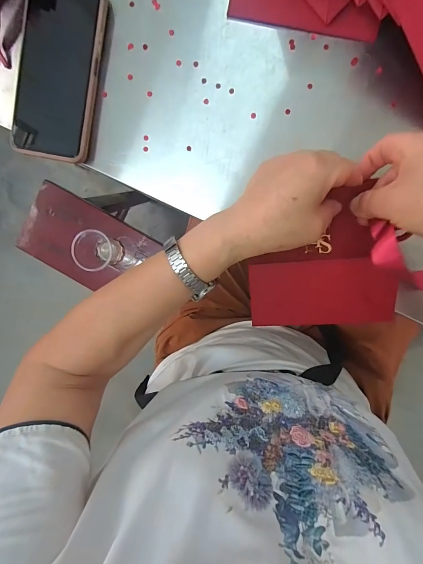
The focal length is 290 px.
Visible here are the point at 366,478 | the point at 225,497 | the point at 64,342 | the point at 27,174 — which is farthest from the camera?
the point at 27,174

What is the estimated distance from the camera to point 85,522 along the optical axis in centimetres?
17.1

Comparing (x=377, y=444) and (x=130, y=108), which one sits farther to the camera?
(x=130, y=108)

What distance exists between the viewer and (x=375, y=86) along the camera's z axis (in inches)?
10.67

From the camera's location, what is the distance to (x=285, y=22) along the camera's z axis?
0.890 feet

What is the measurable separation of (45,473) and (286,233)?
227 mm

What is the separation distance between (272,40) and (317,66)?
4.9 cm

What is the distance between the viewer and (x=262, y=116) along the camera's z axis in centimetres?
28.5

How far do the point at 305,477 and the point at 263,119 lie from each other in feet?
1.02

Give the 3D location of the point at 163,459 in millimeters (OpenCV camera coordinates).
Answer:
(-32, 120, 200)

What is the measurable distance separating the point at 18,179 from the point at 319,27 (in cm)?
132.7

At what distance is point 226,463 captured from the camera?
208 millimetres

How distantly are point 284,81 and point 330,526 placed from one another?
14.29 inches

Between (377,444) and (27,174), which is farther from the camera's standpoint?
(27,174)

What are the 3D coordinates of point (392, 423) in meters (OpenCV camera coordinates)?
(0.753, 0.587, 1.198)

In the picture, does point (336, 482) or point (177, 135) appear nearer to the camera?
point (336, 482)

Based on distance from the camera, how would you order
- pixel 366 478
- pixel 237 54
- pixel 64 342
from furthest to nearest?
pixel 237 54 > pixel 64 342 > pixel 366 478

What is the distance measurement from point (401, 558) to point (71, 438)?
0.21 metres

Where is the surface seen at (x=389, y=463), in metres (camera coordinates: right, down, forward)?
(0.142, 0.145, 0.231)

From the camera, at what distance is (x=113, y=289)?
0.25m

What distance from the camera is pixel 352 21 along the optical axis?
260mm

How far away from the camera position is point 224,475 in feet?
0.65

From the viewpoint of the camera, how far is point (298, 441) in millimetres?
241
